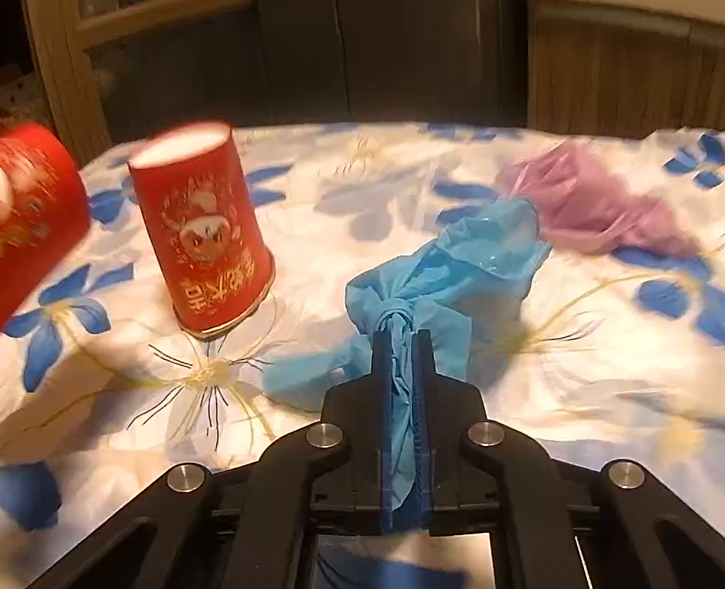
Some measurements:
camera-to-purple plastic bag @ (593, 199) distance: 21 cm.
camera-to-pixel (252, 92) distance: 124 cm.
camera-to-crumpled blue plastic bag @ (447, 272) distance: 15 cm.
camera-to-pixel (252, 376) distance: 19 cm.
